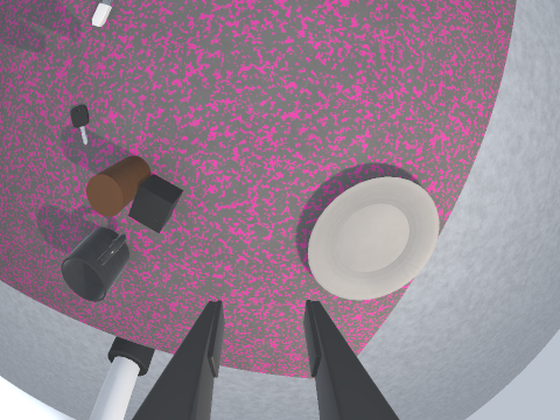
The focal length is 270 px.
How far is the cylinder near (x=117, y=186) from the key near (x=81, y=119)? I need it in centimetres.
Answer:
12.9
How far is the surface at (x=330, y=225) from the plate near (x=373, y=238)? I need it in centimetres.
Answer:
6.8
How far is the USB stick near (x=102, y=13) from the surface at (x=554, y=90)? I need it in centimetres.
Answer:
198.9
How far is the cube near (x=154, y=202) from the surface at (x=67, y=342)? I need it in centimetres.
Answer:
225.8
